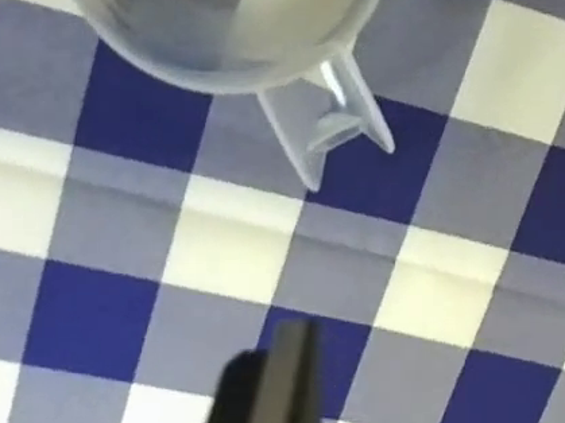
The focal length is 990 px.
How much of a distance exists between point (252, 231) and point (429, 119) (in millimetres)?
76

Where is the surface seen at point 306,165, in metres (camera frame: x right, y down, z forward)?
(0.009, -0.017, 0.357)

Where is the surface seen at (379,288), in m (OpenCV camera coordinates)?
(0.038, 0.030, 0.377)

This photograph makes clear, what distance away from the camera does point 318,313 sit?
0.379 m

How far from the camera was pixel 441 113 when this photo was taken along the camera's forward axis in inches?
13.94

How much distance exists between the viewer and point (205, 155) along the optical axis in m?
0.353

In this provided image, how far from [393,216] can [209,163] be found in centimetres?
7.0

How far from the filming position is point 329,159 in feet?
1.171

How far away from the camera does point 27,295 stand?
1.204 feet

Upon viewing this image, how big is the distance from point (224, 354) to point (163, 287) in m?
0.036

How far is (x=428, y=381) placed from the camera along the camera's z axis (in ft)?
1.292

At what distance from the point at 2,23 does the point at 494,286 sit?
7.86 inches

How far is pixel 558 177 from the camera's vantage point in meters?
0.366

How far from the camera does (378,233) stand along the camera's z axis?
1.210 ft

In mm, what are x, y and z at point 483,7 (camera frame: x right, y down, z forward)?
(70, -71, 342)

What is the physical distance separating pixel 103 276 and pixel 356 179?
9.8 centimetres

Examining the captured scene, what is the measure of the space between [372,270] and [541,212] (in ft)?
0.225

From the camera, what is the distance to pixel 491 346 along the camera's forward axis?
0.390 metres
